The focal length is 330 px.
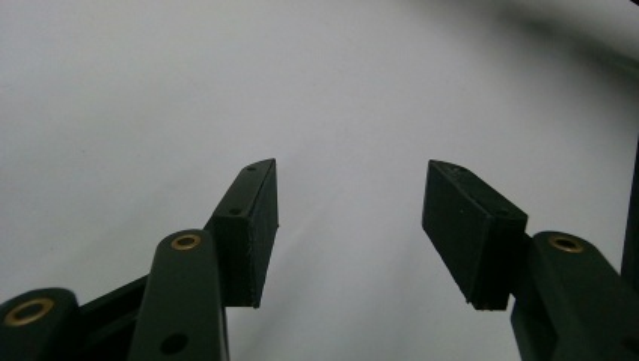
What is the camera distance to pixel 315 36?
229 mm

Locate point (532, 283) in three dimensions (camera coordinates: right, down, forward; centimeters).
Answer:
(4.6, 2.2, 7.0)

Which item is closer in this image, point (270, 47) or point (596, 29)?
point (270, 47)

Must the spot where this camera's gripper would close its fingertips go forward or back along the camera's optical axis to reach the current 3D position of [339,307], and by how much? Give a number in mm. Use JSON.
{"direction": "forward", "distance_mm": 37}

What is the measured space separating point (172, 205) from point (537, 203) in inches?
8.44

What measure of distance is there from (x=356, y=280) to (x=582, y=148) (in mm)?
211

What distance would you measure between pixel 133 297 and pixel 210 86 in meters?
0.147

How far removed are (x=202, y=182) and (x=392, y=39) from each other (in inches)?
7.05

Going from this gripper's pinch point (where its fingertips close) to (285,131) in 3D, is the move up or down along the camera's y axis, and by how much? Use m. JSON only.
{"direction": "up", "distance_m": 0.034}

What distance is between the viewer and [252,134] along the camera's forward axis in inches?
7.11

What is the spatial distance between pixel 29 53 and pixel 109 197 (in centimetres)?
9.8

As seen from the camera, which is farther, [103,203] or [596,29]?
[596,29]

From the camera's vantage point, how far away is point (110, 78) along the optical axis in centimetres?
17.6

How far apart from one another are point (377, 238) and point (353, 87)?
10.2 cm

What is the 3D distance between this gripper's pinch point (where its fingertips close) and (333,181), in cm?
6.7

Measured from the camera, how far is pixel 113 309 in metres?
0.064

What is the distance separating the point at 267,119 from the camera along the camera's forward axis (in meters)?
0.187

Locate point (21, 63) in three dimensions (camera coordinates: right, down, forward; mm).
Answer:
(-154, -60, 168)

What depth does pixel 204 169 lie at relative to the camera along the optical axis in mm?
165

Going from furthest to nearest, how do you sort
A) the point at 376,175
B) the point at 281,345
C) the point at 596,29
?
the point at 596,29 → the point at 376,175 → the point at 281,345

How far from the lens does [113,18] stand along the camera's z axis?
195 millimetres

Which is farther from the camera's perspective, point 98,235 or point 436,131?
point 436,131

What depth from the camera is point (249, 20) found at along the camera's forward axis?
0.220m

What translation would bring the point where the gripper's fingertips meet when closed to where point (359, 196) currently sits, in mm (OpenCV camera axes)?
(12, 2, 66)

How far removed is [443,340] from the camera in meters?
0.153

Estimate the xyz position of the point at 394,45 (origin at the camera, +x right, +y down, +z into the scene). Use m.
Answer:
(0.057, -0.101, 0.245)

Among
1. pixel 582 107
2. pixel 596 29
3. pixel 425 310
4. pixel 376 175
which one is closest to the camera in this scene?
pixel 425 310
